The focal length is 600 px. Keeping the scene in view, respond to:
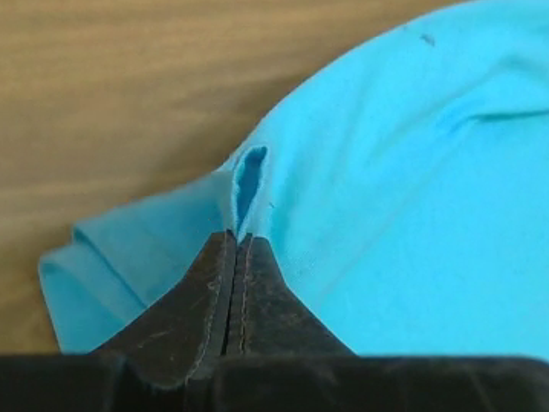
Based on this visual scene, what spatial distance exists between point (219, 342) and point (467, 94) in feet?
0.807

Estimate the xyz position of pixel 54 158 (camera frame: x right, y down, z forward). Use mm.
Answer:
(-83, -18, 224)

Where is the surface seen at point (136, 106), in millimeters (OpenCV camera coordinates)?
(-56, -40, 241)

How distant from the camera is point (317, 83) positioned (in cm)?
23.5

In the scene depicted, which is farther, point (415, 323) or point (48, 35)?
point (415, 323)

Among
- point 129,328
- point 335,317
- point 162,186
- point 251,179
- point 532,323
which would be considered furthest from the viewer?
point 532,323

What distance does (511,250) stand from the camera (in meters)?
0.317

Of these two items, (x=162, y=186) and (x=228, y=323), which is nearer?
(x=228, y=323)

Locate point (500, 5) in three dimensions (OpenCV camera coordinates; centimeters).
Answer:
(11.5, -10.2, 29.9)

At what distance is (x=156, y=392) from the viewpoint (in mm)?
43

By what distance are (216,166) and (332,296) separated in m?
0.076

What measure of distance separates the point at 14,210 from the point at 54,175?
0.019 m

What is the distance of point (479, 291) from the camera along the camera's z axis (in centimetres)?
30.3

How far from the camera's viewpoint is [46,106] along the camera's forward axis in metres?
0.225

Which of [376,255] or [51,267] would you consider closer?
[51,267]

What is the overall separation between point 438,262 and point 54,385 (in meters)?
0.276

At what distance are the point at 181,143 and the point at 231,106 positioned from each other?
2.9 cm

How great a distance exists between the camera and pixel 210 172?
0.823 ft

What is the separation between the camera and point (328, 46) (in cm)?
28.7

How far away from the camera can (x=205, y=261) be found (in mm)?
121

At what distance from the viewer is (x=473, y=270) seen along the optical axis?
0.303 metres

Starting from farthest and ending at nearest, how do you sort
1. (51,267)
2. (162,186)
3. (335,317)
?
1. (335,317)
2. (162,186)
3. (51,267)
